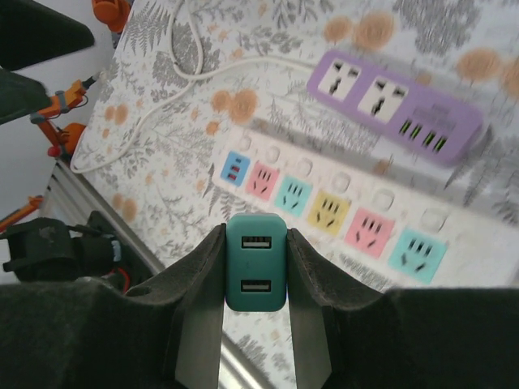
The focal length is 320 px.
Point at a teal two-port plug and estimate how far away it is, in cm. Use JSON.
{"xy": [255, 235], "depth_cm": 13.2}
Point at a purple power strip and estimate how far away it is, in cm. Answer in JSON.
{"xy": [422, 117], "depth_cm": 26.4}
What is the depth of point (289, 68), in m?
0.381
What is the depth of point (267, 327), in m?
0.358
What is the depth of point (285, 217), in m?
0.326
